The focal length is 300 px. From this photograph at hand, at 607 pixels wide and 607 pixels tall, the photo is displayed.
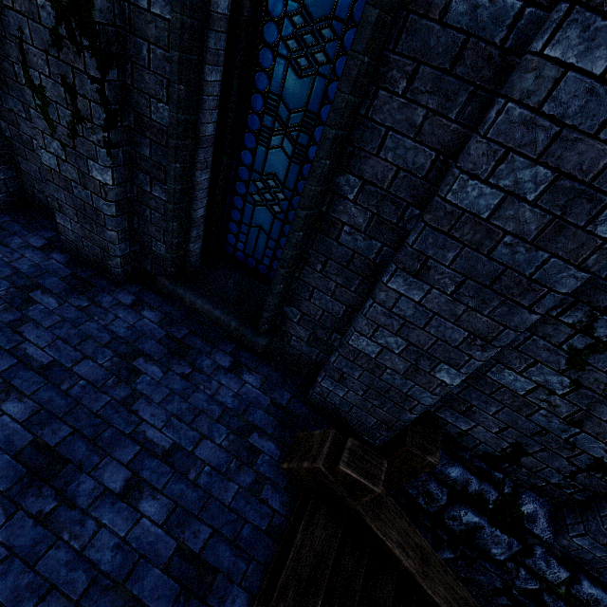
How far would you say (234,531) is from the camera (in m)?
2.55

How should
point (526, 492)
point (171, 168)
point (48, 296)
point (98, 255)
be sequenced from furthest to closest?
1. point (98, 255)
2. point (48, 296)
3. point (526, 492)
4. point (171, 168)

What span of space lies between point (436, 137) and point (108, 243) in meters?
3.60

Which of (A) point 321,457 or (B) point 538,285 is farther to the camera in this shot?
(A) point 321,457

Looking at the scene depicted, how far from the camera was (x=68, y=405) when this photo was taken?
281 cm

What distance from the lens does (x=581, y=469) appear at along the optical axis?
288 cm

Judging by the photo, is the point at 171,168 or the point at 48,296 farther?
the point at 48,296

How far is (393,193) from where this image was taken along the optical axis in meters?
2.29

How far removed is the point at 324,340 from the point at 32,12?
12.4ft

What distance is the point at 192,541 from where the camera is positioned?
95.3 inches

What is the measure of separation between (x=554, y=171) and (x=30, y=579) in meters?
4.09

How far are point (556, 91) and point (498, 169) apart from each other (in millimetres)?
385

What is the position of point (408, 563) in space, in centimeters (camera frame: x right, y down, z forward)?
(97, 240, 280)

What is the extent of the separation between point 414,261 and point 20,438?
3491mm

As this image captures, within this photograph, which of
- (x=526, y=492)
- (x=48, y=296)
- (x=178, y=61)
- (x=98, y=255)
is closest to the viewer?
(x=178, y=61)

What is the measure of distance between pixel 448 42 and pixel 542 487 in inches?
161

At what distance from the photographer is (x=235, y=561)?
242cm

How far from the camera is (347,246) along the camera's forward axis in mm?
2670

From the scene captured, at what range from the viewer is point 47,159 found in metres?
3.28

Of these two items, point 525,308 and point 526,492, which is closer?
point 525,308

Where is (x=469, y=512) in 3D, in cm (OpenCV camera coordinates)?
(178, 223, 324)

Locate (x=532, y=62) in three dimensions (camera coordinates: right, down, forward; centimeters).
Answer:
(110, -116, 146)

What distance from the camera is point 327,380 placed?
3279mm
